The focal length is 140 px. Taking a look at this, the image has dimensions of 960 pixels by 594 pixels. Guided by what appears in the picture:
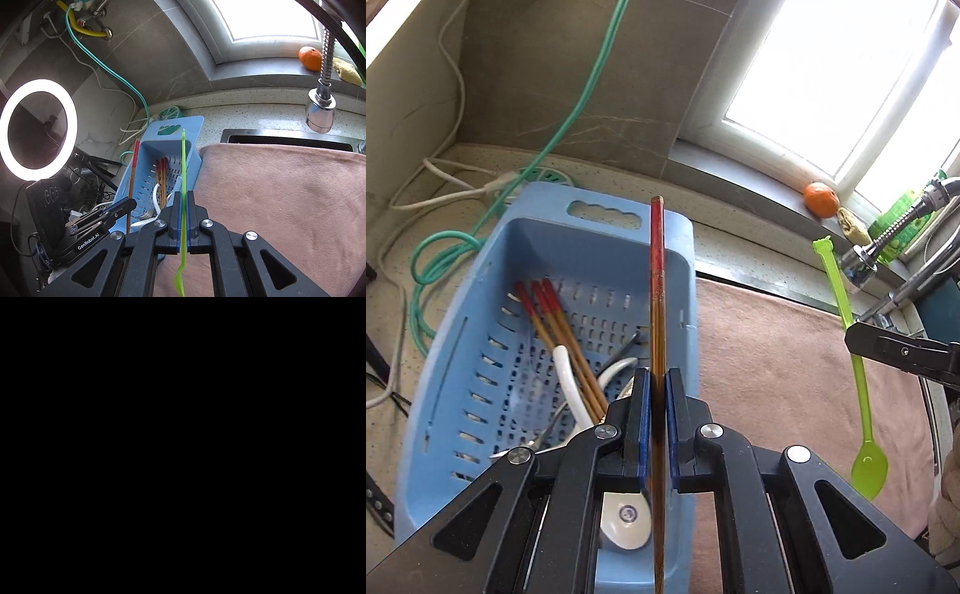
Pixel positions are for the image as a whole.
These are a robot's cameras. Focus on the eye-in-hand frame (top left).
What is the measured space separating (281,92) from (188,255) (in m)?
0.415

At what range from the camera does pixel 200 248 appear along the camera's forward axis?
0.216 ft

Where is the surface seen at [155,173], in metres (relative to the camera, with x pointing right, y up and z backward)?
(-0.082, -0.041, -0.395)

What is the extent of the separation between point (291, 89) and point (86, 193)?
851 mm

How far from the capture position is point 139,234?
6.7cm

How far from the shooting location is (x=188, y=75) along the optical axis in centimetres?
35.6

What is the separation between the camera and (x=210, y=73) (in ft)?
1.157

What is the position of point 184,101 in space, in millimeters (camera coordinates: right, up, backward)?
(3, 191, -449)

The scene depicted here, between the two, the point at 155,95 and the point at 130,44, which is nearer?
the point at 130,44

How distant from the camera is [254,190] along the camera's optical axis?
0.689ft

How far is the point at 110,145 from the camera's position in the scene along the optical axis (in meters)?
0.498

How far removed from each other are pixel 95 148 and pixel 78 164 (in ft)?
0.674

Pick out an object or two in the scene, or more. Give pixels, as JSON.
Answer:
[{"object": "green spoon", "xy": [183, 159]}]

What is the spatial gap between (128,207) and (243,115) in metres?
0.342

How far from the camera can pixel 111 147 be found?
504mm

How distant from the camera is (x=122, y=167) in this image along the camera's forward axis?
20.32 inches

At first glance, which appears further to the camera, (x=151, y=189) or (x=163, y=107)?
(x=163, y=107)
